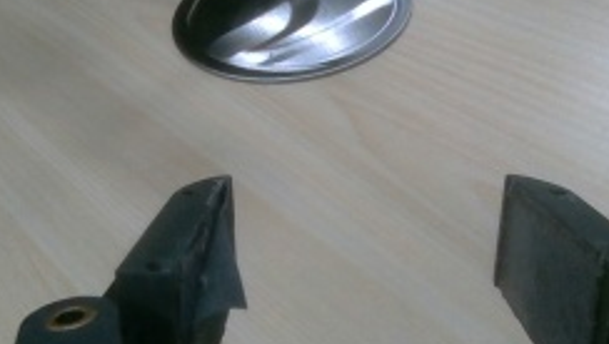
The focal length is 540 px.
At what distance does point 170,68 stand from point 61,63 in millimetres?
70

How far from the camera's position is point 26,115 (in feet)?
0.97

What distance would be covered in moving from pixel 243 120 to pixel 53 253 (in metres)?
0.11

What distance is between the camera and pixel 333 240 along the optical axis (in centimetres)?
22.3

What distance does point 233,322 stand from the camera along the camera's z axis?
20.4 cm

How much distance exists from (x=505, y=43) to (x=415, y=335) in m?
0.18

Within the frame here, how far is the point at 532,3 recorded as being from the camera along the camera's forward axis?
0.32 metres

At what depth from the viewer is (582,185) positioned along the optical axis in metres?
0.23

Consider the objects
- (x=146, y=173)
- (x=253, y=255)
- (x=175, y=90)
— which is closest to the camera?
(x=253, y=255)

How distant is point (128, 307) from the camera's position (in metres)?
0.07

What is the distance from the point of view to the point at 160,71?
310 mm

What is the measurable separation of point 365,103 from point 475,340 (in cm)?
13.1

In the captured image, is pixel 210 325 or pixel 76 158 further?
pixel 76 158

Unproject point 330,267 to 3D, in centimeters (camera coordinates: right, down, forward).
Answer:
(1.1, 3.8, 21.5)

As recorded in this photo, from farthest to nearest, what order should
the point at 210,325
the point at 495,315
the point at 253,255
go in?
1. the point at 253,255
2. the point at 495,315
3. the point at 210,325

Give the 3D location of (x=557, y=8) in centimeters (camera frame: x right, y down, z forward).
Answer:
(14.9, -9.6, 31.5)

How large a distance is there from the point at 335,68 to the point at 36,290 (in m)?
0.18

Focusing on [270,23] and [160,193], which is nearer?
[160,193]

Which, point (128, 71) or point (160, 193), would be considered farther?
point (128, 71)

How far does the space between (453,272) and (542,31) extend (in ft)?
0.56

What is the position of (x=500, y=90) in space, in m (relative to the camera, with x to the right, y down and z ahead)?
(0.099, -0.041, 0.273)

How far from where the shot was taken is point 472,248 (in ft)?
0.70

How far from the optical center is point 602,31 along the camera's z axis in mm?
297
